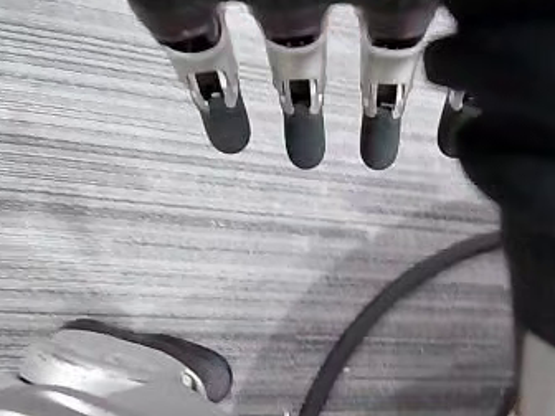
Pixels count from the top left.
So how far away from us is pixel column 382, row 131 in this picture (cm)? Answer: Approximately 18.6 centimetres
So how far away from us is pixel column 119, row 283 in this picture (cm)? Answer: Approximately 57.0 centimetres
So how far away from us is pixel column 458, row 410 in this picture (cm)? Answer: Approximately 58.8 centimetres
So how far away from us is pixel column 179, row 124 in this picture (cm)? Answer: Approximately 60.1 centimetres
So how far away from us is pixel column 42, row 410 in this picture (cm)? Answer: Approximately 13.7 centimetres
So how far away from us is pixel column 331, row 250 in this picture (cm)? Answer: Approximately 59.7 centimetres
